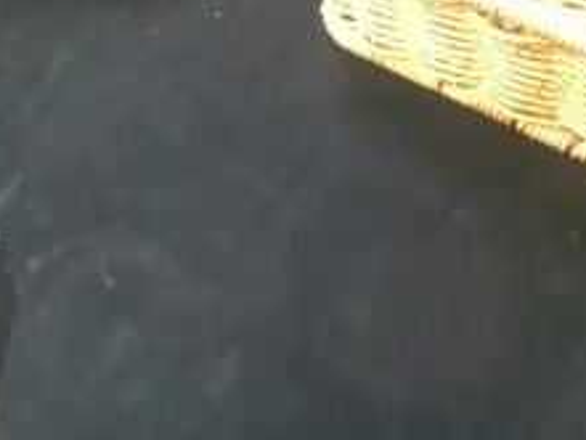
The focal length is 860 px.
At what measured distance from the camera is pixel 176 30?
38.9 centimetres

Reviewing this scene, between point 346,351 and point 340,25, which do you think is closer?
point 346,351

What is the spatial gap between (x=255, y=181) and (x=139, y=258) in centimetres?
5.5

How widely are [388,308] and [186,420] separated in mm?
82

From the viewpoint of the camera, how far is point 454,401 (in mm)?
284

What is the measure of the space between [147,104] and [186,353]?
117 millimetres

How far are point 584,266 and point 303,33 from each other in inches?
6.02

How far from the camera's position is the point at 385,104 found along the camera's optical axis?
1.133 ft

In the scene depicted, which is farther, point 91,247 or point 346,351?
point 91,247

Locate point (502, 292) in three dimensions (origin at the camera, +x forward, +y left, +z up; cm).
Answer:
(29.8, -7.2, -2.6)

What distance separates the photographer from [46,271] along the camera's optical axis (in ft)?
1.140

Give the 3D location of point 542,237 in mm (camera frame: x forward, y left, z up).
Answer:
(305, -86, -7)

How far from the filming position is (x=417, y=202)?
0.322 metres

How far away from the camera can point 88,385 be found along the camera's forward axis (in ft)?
1.046

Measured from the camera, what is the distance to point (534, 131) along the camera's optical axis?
32.0 cm

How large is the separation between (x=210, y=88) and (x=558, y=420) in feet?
0.637

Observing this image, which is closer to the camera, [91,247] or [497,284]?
[497,284]

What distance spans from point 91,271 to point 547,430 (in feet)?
0.599

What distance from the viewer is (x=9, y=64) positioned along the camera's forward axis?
40.5cm

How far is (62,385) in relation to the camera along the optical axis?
32.2 centimetres

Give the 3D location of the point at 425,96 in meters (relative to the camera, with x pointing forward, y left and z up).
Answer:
(0.343, -0.051, 0.047)
